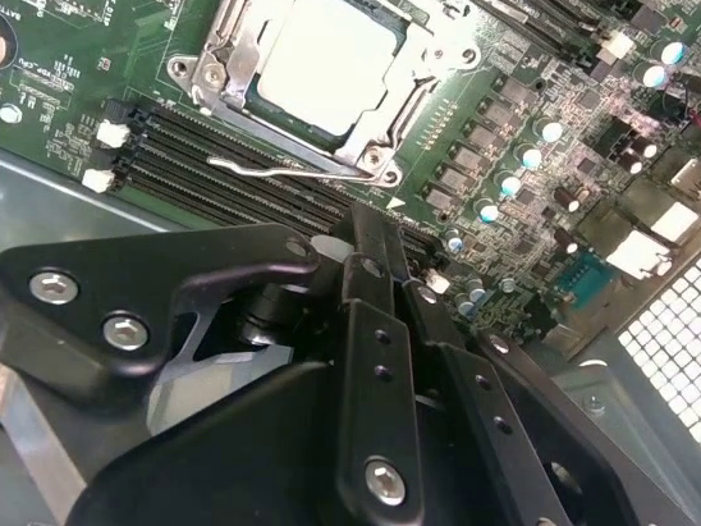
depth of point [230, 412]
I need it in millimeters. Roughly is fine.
About 71 millimetres
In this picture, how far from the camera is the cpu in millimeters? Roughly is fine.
About 185 millimetres
